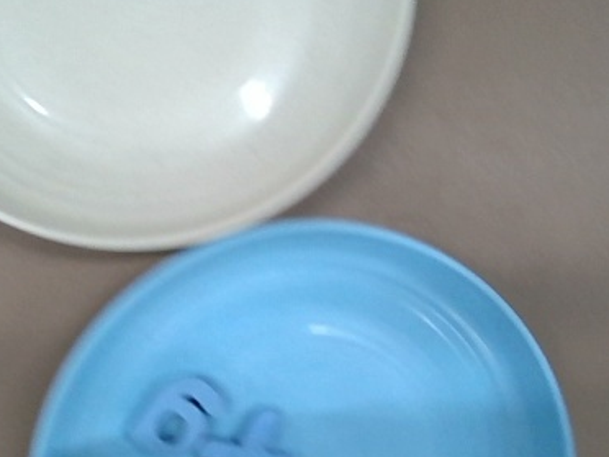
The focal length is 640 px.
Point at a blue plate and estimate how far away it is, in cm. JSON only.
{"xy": [339, 344], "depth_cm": 24.4}
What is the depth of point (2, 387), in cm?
23.6
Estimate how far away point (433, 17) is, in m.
0.249
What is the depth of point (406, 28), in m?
0.226
